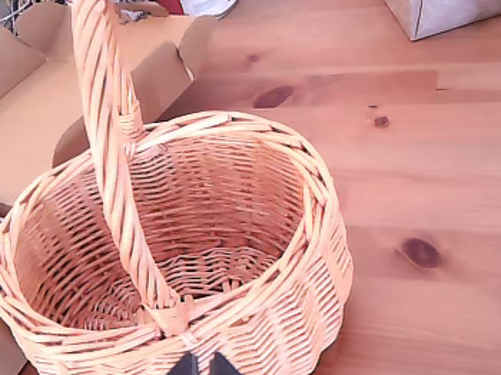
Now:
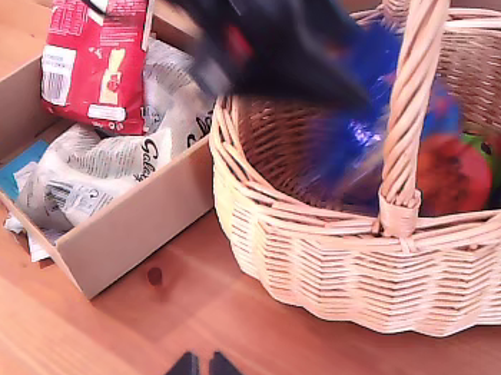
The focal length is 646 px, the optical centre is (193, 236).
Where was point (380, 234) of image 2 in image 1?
[163, 336]
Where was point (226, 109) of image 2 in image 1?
[2, 264]
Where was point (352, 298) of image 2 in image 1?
out of view
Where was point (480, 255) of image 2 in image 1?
[255, 324]
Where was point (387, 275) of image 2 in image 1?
hidden
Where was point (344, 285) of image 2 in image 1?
out of view
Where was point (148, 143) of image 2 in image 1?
out of view
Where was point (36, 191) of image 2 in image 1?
out of view
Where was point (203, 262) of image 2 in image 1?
out of view
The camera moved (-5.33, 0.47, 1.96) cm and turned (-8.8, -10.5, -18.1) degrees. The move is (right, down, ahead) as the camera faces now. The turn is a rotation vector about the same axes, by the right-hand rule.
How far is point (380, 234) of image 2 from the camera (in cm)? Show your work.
Same point in image 1: (163, 336)
Lens distortion: small
Corrected for the turn = (163, 336) rotated by (8.8, 10.5, 18.1) degrees = (266, 242)
Shift in x = 266 - 380 = -114 px
Pixels from centre = 266 - 193 = 73 px
Depth = (focal length * move right - pixels from centre * move ahead) / shift = (646 * (-5.33) - 73 * 1.96) / (-114) = (-3443.18 - 143.08) / (-114) = -3586.26 / (-114) = 31.5 cm
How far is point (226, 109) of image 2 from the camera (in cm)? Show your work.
Same point in image 1: (2, 264)
Lens distortion: small
Corrected for the turn = (2, 264) rotated by (8.8, 10.5, 18.1) degrees = (138, 125)
Shift in x = 138 - 226 = -88 px
Pixels from centre = 138 - 193 = -55 px
Depth = (focal length * move right - pixels from centre * move ahead) / shift = (646 * (-5.33) - (-55) * 1.96) / (-88) = (-3443.18 - (-107.8)) / (-88) = -3335.38 / (-88) = 37.9 cm
